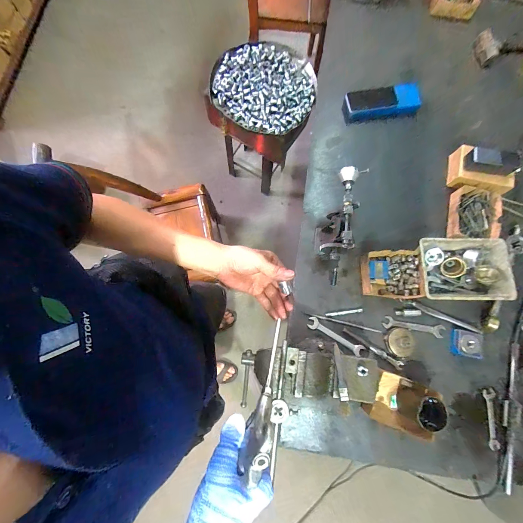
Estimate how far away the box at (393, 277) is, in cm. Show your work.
Opposite edges: (360, 274), (422, 274)
Actual size across the view ≈ 18.4 cm
Apparent size = 422 - 360 = 62 px
Focal length ≈ 260 px
Depth = focal length · actual size / apparent size = 260 · 18.4 / 62 = 77.2 cm
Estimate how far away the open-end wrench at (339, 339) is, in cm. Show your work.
Opposite edges: (308, 320), (363, 353)
Actual size across the view ≈ 18.2 cm
Apparent size = √((363 - 308)² + (353 - 320)²) = 64 px
Depth = focal length · actual size / apparent size = 260 · 18.2 / 64 = 73.9 cm
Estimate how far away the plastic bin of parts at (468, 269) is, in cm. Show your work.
Opposite edges: (421, 269), (512, 269)
Actual size across the view ≈ 26.2 cm
Apparent size = 512 - 421 = 91 px
Depth = focal length · actual size / apparent size = 260 · 26.2 / 91 = 74.9 cm
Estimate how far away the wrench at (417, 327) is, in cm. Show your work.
Opposite edges: (383, 320), (444, 330)
Actual size across the view ≈ 18.0 cm
Apparent size = √((444 - 383)² + (330 - 320)²) = 62 px
Depth = focal length · actual size / apparent size = 260 · 18.0 / 62 = 75.5 cm
